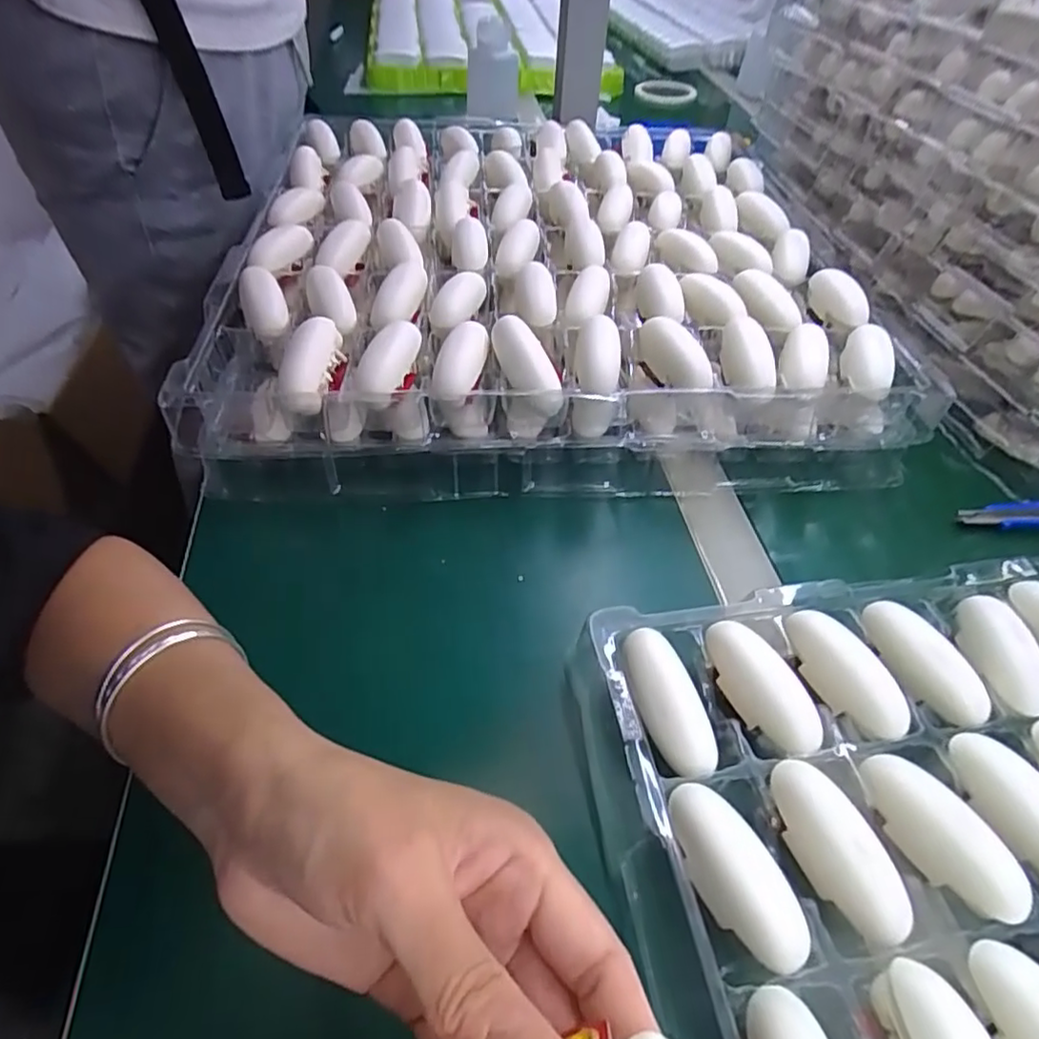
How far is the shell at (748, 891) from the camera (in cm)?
24.1
